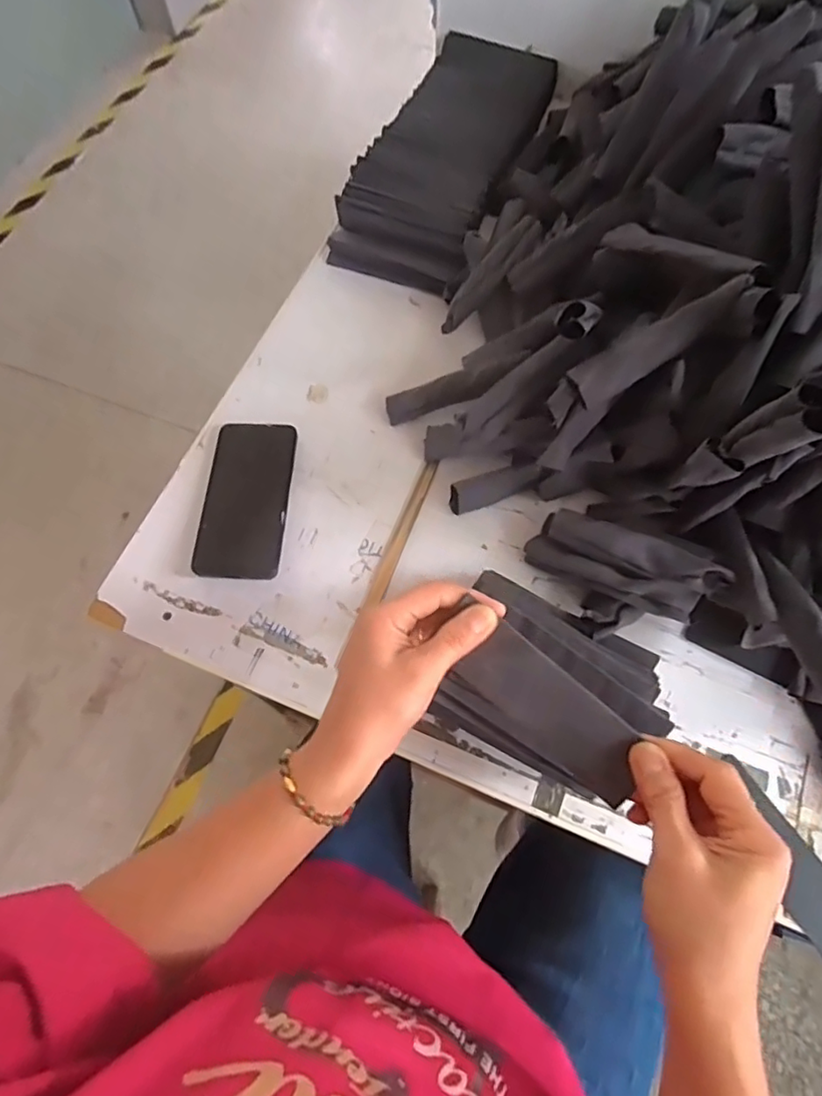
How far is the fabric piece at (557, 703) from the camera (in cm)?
37.6
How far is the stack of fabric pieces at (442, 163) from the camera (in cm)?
73.3
